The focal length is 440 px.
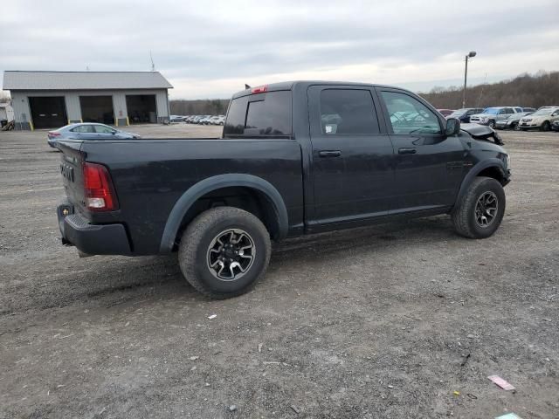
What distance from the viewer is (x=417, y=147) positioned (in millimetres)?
5059

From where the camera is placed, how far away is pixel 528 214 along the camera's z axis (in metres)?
7.13

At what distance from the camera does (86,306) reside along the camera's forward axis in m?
3.97

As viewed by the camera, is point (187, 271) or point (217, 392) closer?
point (217, 392)

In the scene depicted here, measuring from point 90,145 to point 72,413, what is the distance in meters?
1.90

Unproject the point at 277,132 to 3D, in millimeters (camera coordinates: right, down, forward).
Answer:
(-23, -802, 4590)

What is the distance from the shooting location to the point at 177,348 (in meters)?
3.26

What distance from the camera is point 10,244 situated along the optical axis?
584cm

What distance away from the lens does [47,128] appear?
165 ft

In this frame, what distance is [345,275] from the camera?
15.2ft

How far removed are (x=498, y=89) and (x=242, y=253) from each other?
80.1 meters

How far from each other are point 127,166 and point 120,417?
1834 mm

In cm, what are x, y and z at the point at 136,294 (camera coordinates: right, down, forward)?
(-137, 82, 423)

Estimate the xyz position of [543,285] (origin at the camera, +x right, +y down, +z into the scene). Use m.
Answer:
(2.55, 0.73, 4.27)

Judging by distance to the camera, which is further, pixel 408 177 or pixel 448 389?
pixel 408 177

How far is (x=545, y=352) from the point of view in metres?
3.12

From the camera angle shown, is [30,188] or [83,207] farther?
[30,188]

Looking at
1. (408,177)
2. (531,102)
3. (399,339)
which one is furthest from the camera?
(531,102)

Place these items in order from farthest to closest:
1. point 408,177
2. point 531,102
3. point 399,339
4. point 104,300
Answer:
point 531,102 → point 408,177 → point 104,300 → point 399,339

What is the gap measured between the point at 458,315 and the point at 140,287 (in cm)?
297

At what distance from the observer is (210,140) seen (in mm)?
3959

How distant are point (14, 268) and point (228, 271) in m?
2.65

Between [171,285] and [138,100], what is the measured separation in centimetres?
5844
